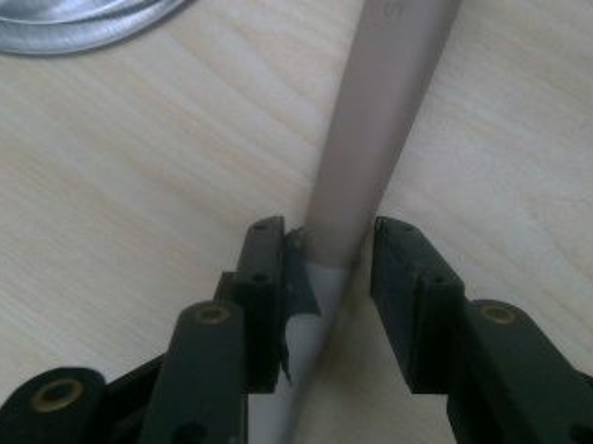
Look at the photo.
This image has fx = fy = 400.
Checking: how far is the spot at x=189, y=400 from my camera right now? Roughly 0.05 m.
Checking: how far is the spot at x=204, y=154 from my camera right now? Roughly 0.13 m.
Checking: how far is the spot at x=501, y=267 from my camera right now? Roughly 0.12 m.
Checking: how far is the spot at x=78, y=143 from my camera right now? Roughly 0.13 m.
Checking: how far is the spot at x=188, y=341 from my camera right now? Roughly 0.06 m.
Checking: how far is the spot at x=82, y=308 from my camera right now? Roughly 0.13 m.
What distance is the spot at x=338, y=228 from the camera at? Roughly 0.09 m.
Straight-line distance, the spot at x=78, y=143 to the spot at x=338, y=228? Roughly 0.09 m.
